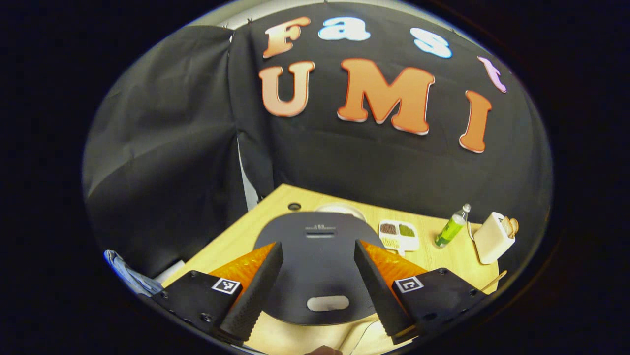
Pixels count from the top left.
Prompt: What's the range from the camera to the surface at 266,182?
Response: It's about 42.9 inches away.

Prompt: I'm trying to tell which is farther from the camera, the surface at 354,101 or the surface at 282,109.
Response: The surface at 282,109 is the more distant one.

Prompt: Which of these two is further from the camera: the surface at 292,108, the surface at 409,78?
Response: The surface at 292,108, by depth.

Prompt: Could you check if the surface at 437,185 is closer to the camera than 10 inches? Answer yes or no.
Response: no

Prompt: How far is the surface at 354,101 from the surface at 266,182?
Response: About 33.0 inches, straight-line.

